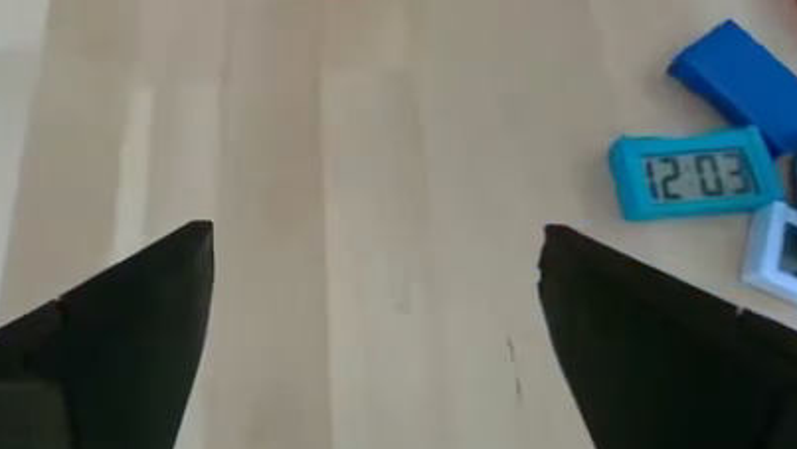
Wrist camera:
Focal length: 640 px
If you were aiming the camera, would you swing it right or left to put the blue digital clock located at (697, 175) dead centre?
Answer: Right.
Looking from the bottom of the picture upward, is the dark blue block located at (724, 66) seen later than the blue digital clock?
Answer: Yes.
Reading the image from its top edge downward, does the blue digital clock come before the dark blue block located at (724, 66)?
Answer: No.
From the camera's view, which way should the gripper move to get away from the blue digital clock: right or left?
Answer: Left.
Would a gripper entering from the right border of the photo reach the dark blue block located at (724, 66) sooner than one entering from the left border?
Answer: Yes.
